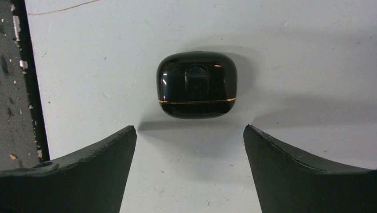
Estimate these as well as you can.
Q: Of the point at (x=167, y=136) and the closed black charging case seen at (x=197, y=85), which sits deeper in the scene? Answer in a sentence.
A: As for the point at (x=167, y=136) and the closed black charging case seen at (x=197, y=85), the farther away is the point at (x=167, y=136).
Q: Of the point at (x=222, y=93) and the point at (x=357, y=74), which sits deeper in the scene? Answer in a sentence.
A: As for the point at (x=222, y=93) and the point at (x=357, y=74), the farther away is the point at (x=357, y=74).
Q: Estimate, in the real 3D scene, the distance from the point at (x=200, y=64) to the point at (x=222, y=93). In cm, please. No need to be exact. Answer in a sentence.
A: The distance separating the point at (x=200, y=64) and the point at (x=222, y=93) is roughly 2 centimetres.
Q: The point at (x=122, y=13) is how far from the camera (cm)? No need to be exact. Answer in a sentence.
A: The point at (x=122, y=13) has a depth from the camera of 13 centimetres.
Q: Let me know the depth of the point at (x=84, y=19). In cm, please. No need to be exact. Answer in a sentence.
A: Measured from the camera, the point at (x=84, y=19) is 13 centimetres away.
